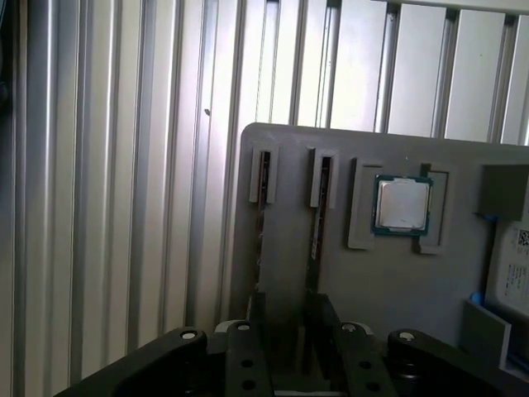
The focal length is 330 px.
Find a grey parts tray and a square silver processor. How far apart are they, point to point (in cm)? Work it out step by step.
Grey parts tray: at (388, 283), depth ≈ 22.0 cm
Square silver processor: at (402, 196), depth ≈ 20.3 cm
Offset in the image plane ≈ 5.8 cm
Depth offset = 22.0 - 20.3 = 1.7 cm
Distance = √(offset in the image plane² + depth offset²) = √(5.8² + 1.7²) = 6.0 cm
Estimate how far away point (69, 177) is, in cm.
21.6
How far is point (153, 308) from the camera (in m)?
0.226
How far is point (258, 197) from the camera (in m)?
0.207
